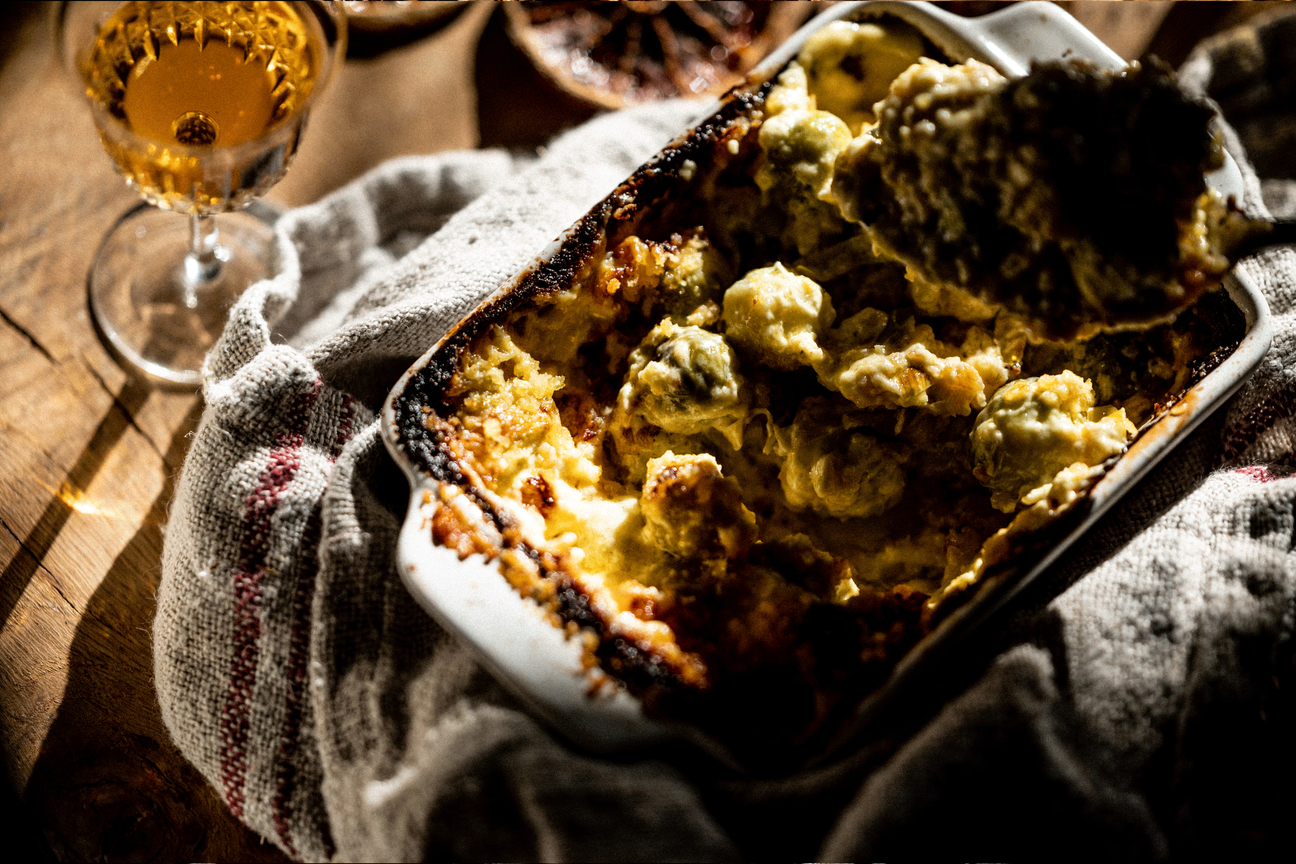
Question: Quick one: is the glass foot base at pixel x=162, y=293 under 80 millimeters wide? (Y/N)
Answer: Y

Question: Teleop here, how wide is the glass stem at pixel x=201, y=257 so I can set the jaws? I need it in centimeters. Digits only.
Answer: 1.1

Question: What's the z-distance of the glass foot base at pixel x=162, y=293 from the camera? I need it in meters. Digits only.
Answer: 0.456

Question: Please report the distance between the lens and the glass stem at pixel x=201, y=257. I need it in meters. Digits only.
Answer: 0.454

